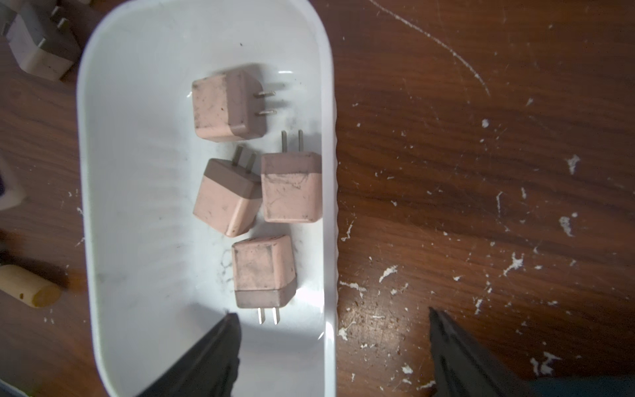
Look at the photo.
camera range to the spot at [138, 277]:
6.6 inches.
camera range to the white tub at [330, 172]:
4.2 inches.
camera range to the spot at [81, 152]:
5.6 inches.
camera range to the spot at [257, 127]:
6.6 inches.
